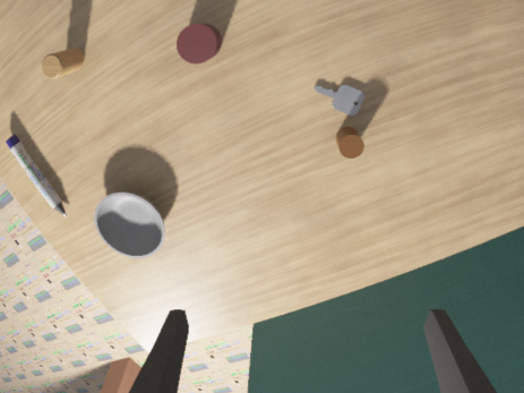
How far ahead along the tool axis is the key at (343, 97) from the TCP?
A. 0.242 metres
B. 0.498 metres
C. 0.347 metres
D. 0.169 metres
A
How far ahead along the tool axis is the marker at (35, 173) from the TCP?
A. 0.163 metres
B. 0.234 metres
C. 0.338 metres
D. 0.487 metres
B
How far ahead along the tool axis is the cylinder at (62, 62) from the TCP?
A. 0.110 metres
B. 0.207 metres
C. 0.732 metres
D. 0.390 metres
B
